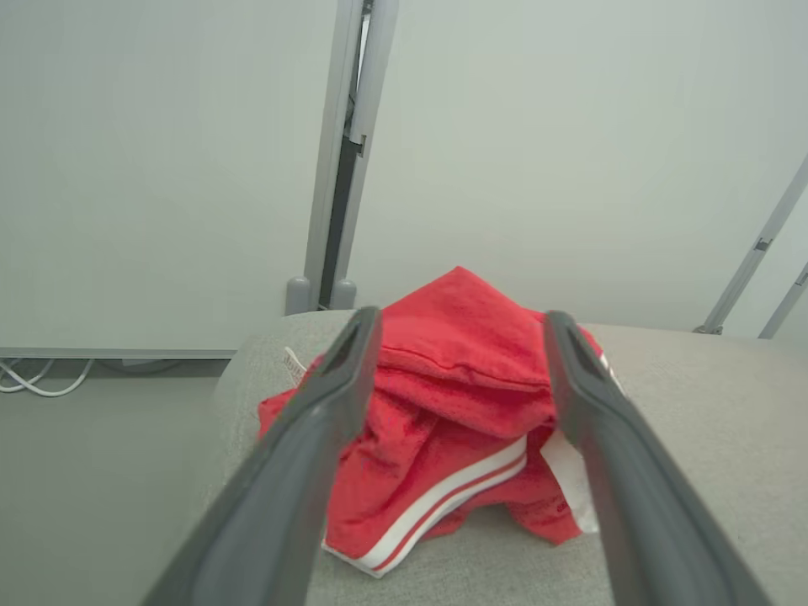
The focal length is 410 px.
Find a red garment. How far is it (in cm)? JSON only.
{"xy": [444, 457], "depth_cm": 22.7}
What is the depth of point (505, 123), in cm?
70.2
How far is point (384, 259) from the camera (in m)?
0.76
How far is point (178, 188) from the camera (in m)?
0.59
